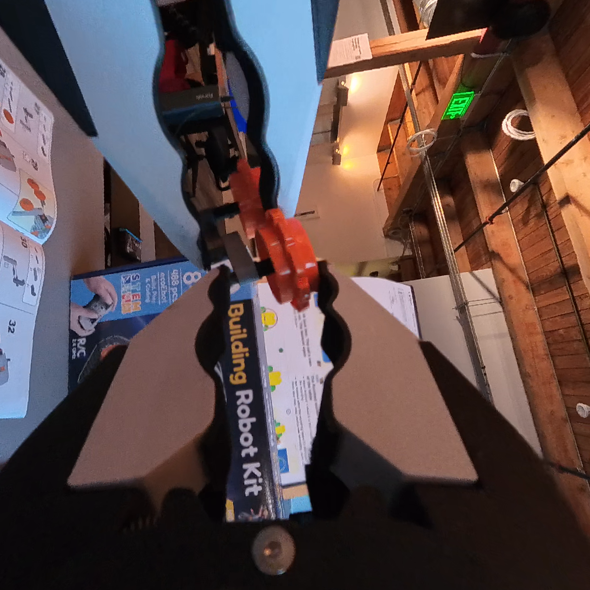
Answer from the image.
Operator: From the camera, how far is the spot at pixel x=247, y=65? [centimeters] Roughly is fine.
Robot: 12 cm.
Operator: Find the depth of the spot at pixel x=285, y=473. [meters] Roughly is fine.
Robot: 0.49 m.
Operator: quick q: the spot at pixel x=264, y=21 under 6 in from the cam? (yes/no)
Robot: Yes.
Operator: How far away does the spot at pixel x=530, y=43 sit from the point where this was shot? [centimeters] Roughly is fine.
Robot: 330 cm.
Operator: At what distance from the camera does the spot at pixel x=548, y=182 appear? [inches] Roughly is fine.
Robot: 141 in.
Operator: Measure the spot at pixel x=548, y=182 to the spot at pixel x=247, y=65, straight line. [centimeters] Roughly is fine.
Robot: 436 cm.
